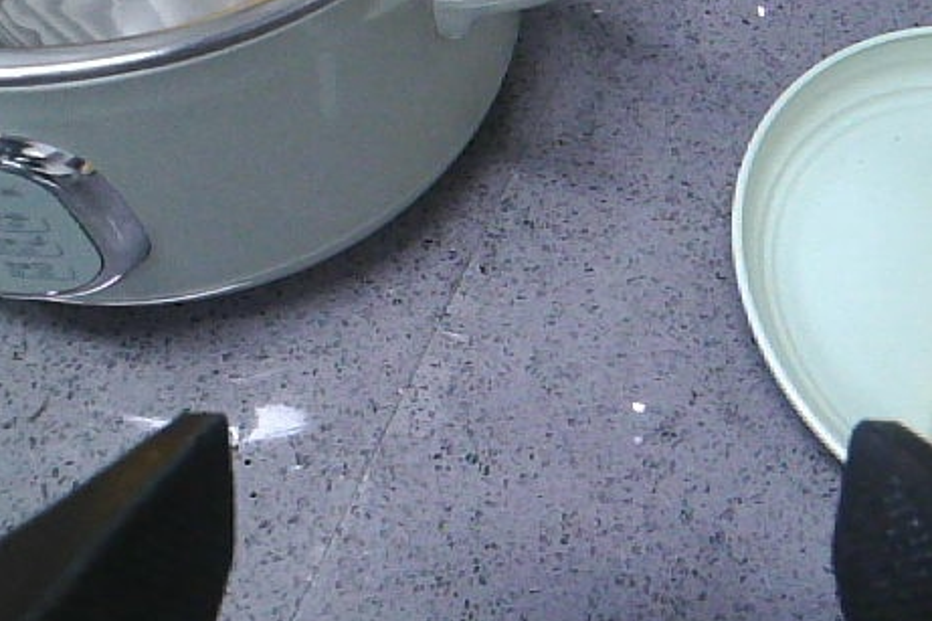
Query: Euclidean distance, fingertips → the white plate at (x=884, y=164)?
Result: 29 cm
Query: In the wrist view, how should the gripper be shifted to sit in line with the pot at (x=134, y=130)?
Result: Left by 9 cm and up by 1 cm
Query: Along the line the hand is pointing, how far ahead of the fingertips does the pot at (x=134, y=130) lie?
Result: 13 cm
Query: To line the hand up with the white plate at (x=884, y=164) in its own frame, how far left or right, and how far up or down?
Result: Right by 13 cm and down by 4 cm
